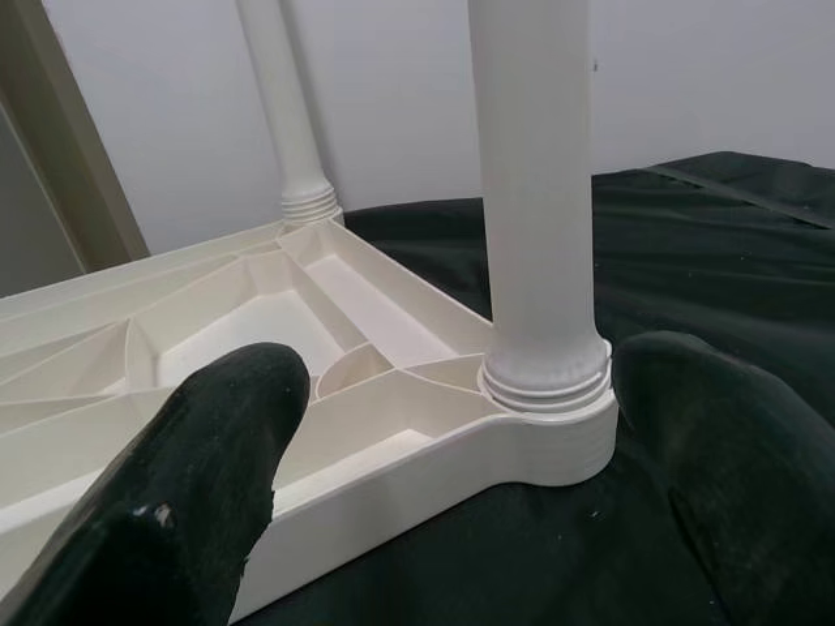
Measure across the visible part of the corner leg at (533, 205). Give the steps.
Physical span ≈ 3.7 cm
Edge pixels: (484, 207), (590, 203)
Apparent span = sqrt((590 - 484)^2 + (207 - 203)^2) = 106 px
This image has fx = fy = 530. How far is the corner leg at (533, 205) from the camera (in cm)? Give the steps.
Distance from the camera = focal length * physical span / apparent span = 530 * 3.7 / 106 = 18.5 cm
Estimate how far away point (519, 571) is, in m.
0.194
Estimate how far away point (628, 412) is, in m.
0.099
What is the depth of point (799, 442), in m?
0.063
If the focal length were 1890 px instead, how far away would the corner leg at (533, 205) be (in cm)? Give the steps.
Distance from the camera = focal length * physical span / apparent span = 1890 * 3.7 / 106 = 66.0 cm
